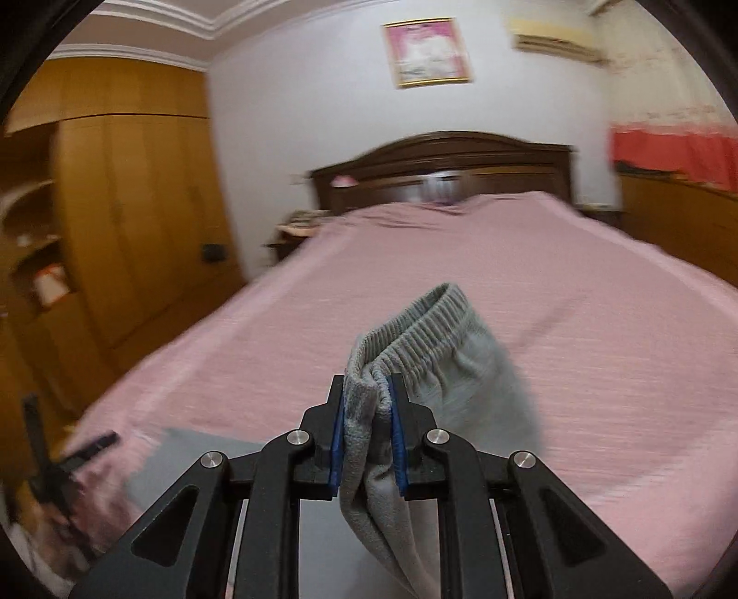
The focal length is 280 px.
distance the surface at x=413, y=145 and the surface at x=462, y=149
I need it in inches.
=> I get 14.4 in.
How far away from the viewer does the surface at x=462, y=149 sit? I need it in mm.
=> Roughly 1770 mm from the viewpoint.
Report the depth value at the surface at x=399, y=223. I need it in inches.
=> Somewhere near 55.1 in.
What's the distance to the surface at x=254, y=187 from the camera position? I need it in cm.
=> It's 223.3 cm away.
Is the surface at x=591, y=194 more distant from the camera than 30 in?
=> yes
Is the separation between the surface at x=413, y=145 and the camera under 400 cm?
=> yes
